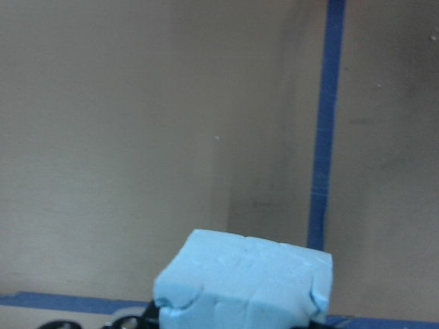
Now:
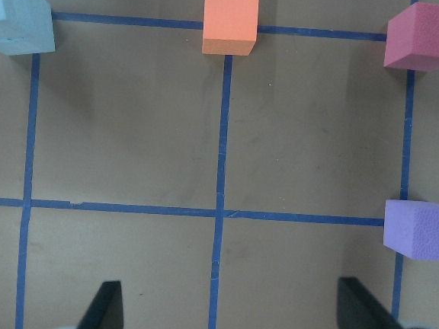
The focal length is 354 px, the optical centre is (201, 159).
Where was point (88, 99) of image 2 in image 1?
[26, 71]
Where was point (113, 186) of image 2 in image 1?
[81, 260]
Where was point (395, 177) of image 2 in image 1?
out of view
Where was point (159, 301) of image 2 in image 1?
out of view
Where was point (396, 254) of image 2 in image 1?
out of view
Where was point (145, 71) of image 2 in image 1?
[151, 7]
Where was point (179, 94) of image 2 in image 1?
[226, 61]
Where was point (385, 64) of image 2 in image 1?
out of view
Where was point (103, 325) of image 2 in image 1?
on the gripper
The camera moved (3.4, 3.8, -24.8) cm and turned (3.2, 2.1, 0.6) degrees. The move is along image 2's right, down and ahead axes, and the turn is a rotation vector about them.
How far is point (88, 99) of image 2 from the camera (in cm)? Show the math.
Same point in image 1: (26, 71)
Lens distortion: small
Corrected for the turn = (26, 71) rotated by (-3.2, -2.1, -0.6) degrees = (11, 92)
Disparity in x = 11 - 88 = -77 px
Pixels from centre = 11 - 201 = -190 px
Depth = (focal length * move right - pixels from centre * move ahead) / disparity = (354 * 3.4 - (-190) * (-24.8)) / (-77) = (1203.6 - 4712) / (-77) = -3508.4 / (-77) = 45.6 cm
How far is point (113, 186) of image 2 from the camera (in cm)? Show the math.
Same point in image 1: (81, 260)
Lens distortion: small
Corrected for the turn = (81, 260) rotated by (-3.2, -2.1, -0.6) degrees = (65, 285)
Disparity in y = 285 - 186 = 99 px
Pixels from centre = 285 - 159 = 126 px
Depth = (focal length * move down - pixels from centre * move ahead) / disparity = (354 * 3.8 - 126 * (-24.8)) / 99 = (1345.2 - (-3124.8)) / 99 = 4470 / 99 = 45.2 cm
